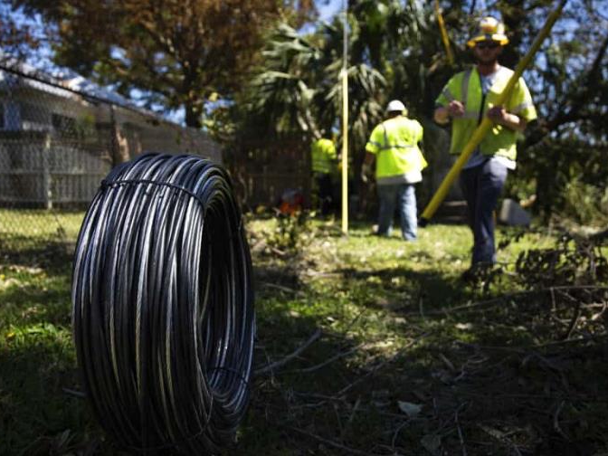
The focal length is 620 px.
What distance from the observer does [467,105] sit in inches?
202

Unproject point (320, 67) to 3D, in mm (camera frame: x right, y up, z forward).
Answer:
(320, 3122, 12184)

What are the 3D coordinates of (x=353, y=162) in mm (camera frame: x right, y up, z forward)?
(978, 1310, 12554)

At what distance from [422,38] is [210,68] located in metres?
9.36

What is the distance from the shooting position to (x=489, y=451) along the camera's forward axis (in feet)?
7.32

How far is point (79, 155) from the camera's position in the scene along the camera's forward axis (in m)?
8.89

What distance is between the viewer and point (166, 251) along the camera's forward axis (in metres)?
1.88

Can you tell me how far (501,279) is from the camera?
477 cm

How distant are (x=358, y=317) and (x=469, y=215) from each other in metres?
2.00

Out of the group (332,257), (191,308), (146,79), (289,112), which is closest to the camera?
(191,308)

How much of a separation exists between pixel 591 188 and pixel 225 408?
12170 mm

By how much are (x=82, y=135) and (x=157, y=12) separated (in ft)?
27.7

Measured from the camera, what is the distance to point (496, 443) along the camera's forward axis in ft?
7.45

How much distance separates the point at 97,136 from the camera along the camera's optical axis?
10.2m

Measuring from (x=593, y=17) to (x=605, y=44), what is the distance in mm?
1392

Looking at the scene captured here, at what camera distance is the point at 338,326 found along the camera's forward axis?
369 centimetres

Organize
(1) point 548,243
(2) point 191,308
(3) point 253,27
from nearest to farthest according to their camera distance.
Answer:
(2) point 191,308, (1) point 548,243, (3) point 253,27

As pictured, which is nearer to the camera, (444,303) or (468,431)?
(468,431)

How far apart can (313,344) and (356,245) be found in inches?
164

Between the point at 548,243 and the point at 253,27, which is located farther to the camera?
the point at 253,27

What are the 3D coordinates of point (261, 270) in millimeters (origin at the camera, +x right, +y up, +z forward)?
(-362, -368, 5339)

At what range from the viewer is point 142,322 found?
178 centimetres

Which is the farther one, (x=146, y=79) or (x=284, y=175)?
(x=146, y=79)
